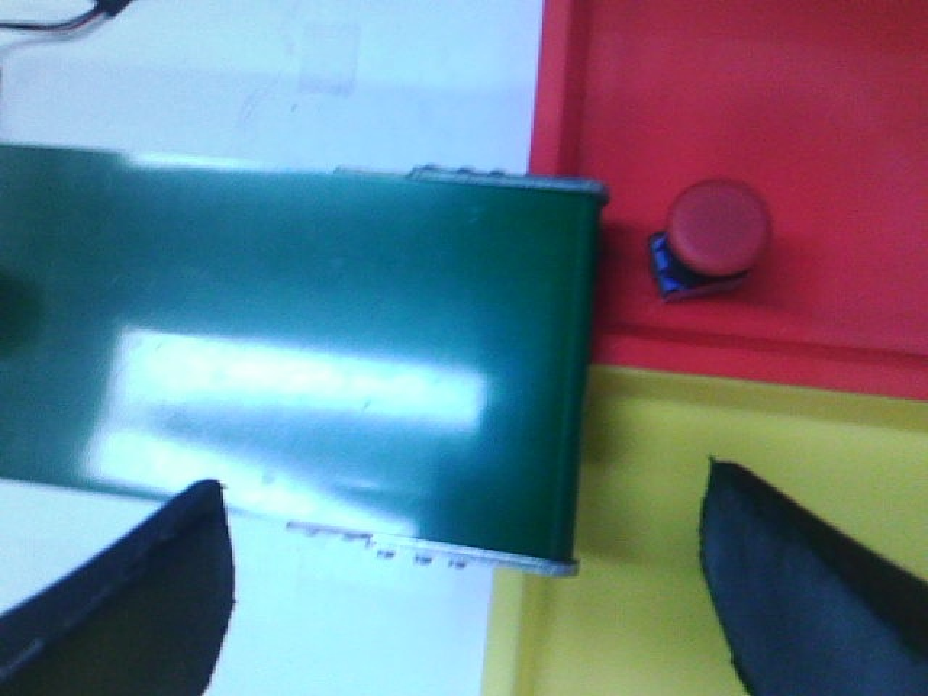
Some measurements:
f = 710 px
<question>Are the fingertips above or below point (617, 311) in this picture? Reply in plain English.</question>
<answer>The fingertips appear below point (617, 311) in the picture.</answer>
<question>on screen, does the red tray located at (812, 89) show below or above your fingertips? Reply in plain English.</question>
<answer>The red tray located at (812, 89) appears above the fingertips in the 2D image.</answer>
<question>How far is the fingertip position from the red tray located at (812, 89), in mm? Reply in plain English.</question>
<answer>From the end effector fingertips to the red tray located at (812, 89) it is 327 millimetres.</answer>
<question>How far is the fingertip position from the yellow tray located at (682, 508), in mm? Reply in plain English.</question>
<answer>From the end effector fingertips to the yellow tray located at (682, 508) it is 244 millimetres.</answer>
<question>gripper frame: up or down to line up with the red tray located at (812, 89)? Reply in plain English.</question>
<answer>For pointing at the red tray located at (812, 89), the required vertical shift in the end effector's frame is up.</answer>
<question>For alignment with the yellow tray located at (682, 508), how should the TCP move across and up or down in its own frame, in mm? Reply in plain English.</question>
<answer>The sideways and vertical offset from the gripper's axis to the yellow tray located at (682, 508) is 99 millimetres right and 123 millimetres down.</answer>
